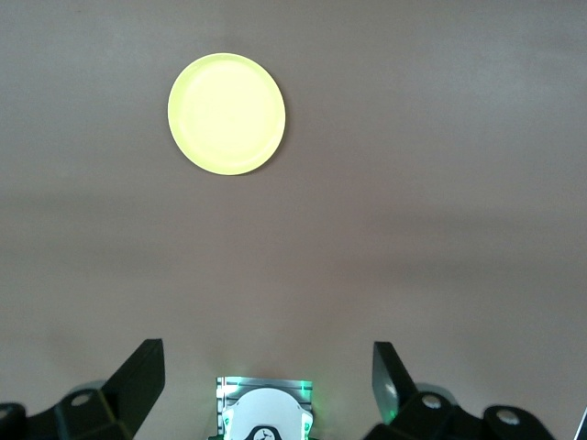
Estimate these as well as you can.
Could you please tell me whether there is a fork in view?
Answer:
No, there isn't.
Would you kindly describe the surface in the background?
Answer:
A plain, smooth greyish surface
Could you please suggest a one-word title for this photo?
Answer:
Minimalism
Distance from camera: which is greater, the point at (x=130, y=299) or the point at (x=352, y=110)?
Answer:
point at (x=130, y=299)
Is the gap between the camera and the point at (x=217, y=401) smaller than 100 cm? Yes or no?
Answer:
yes
